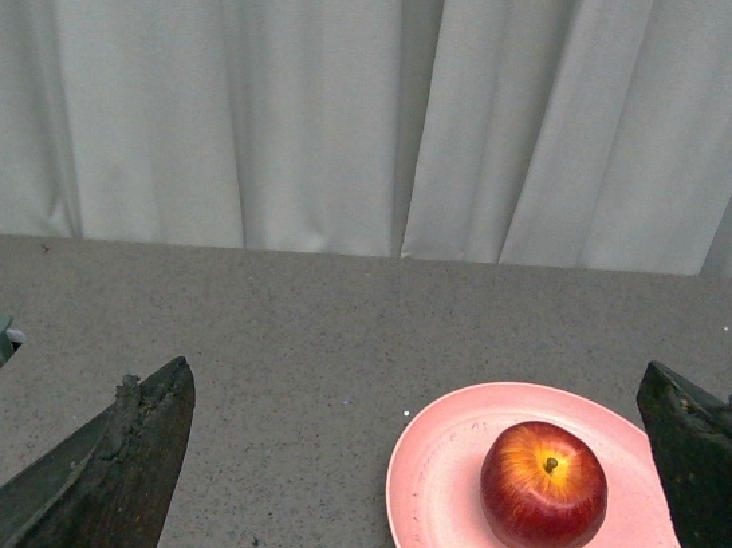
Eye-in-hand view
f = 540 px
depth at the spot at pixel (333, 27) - 0.544 m
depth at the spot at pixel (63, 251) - 0.649 m
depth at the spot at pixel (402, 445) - 0.406 m
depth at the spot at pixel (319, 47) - 0.556 m
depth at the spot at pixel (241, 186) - 0.652 m
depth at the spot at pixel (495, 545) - 0.363 m
